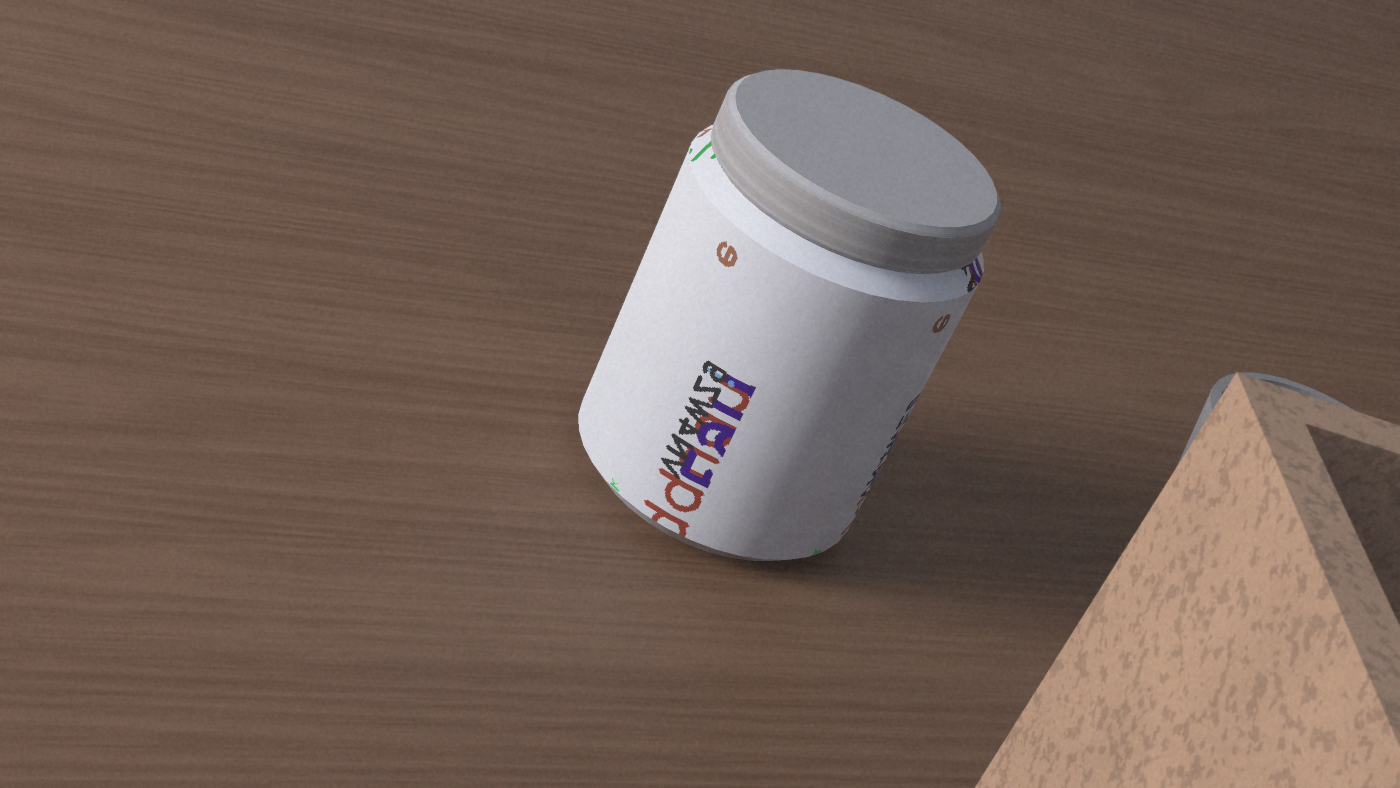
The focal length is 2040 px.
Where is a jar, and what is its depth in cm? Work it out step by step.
Position in the image: (786, 315)
Edges: (673, 536), (892, 99)
Size in the image = sqrt((892 - 673)**2 + (536 - 99)**2) = 489 px
Real size ~ 13.7 cm
Distance from the camera = focal length * real size / size in the image = 2040 * 13.7 / 489 = 57.2 cm
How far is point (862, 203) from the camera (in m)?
0.517
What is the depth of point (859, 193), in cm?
52.1
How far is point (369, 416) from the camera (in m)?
0.568
